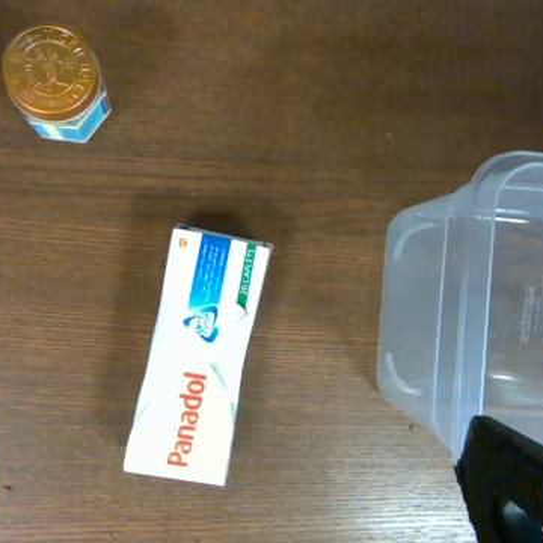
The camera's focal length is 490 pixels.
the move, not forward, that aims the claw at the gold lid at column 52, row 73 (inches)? left: 3.0, up: 2.3
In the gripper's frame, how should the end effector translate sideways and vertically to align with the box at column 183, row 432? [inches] left: 0.9, down: 3.9
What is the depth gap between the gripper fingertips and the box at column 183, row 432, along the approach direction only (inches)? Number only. 4.2
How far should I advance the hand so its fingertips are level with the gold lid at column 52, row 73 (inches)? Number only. 6.0
